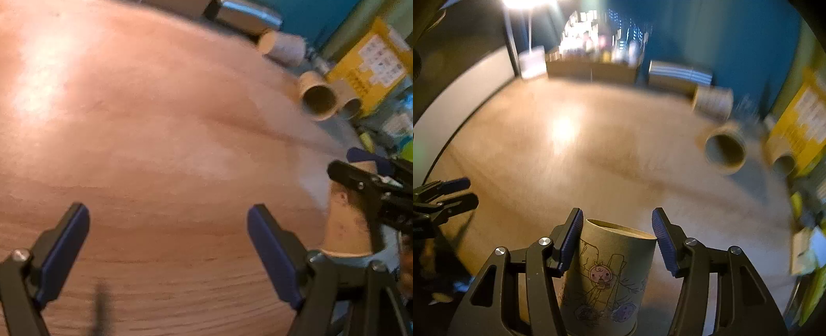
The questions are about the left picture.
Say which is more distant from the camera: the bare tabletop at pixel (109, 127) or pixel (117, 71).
pixel (117, 71)
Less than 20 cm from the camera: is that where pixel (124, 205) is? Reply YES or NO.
YES
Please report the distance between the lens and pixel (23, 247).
roughly 10.7 cm
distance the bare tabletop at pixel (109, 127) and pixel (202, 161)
roughly 8.6 cm
